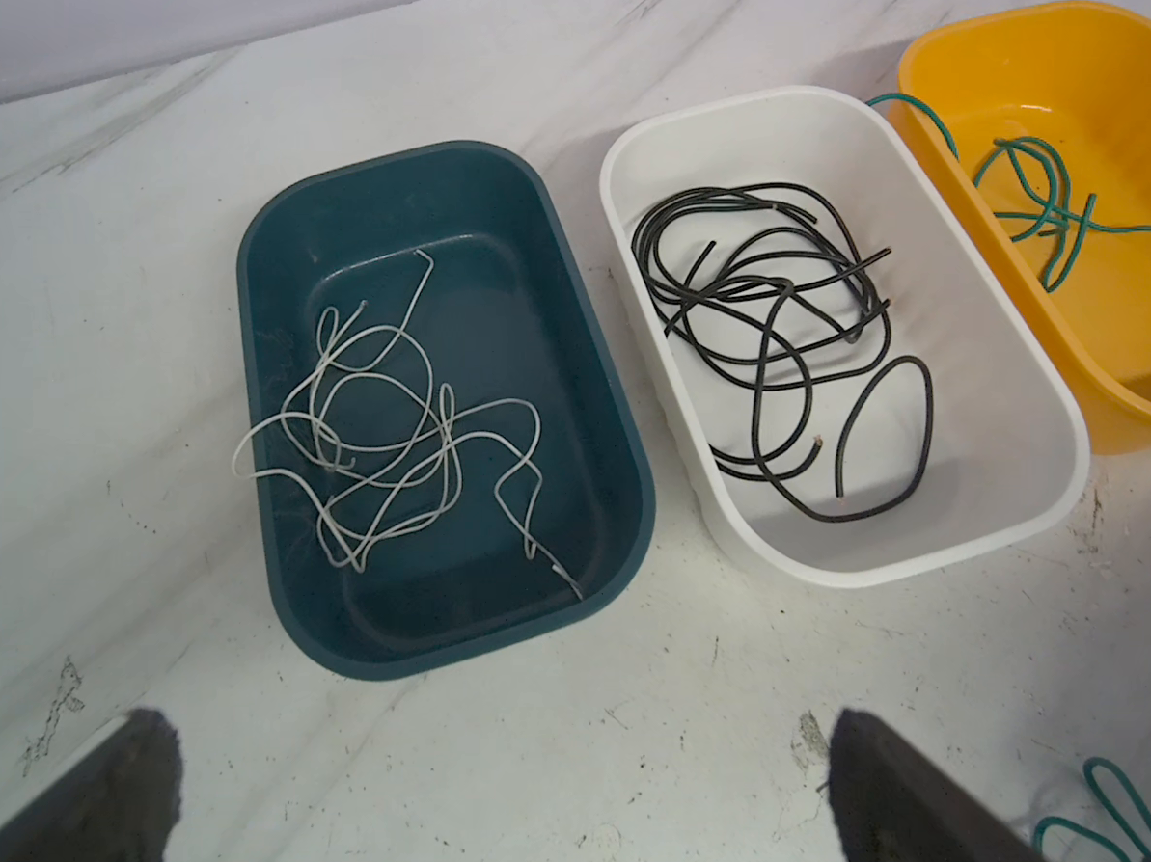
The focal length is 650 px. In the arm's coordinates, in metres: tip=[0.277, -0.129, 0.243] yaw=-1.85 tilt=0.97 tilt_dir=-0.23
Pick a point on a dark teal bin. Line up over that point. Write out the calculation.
Dark teal bin: at (446, 597)
Spot straight below the gripper: (536, 764)
Error right in the image: about -0.043 m
Error up in the image: about 0.067 m
Image right, in the arm's axes = (cos(yaw), sin(yaw)) = (cos(-1.85), sin(-1.85)) = (-0.276, -0.961)
Image up, in the arm's axes = (-sin(yaw), cos(yaw)) = (0.961, -0.276)
Move = error right * image right + error up * image up = -0.043 * (-0.276, -0.961) + 0.067 * (0.961, -0.276) = (0.076, 0.023) m
Target = tip + move = (0.277, -0.129) + (0.076, 0.023) = (0.353, -0.106) m
Distance to move = sqrt(0.076^2 + 0.023^2) = 0.079 m
Lined up already (within 0.02 m)? 0.079 >= 0.02, so no
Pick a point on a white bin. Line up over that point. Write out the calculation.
White bin: at (1005, 472)
Spot straight below the gripper: (536, 764)
Error right in the image: about 0.221 m
Error up in the image: about 0.108 m
Image right, in the arm's axes = (cos(yaw), sin(yaw)) = (cos(-1.85), sin(-1.85)) = (-0.276, -0.961)
Image up, in the arm's axes = (-sin(yaw), cos(yaw)) = (0.961, -0.276)
Move = error right * image right + error up * image up = 0.221 * (-0.276, -0.961) + 0.108 * (0.961, -0.276) = (0.043, -0.242) m
Target = tip + move = (0.277, -0.129) + (0.043, -0.242) = (0.320, -0.371) m
Distance to move = sqrt(0.043^2 + (-0.242)^2) = 0.246 m
Lined up already (within 0.02 m)? 0.246 >= 0.02, so no
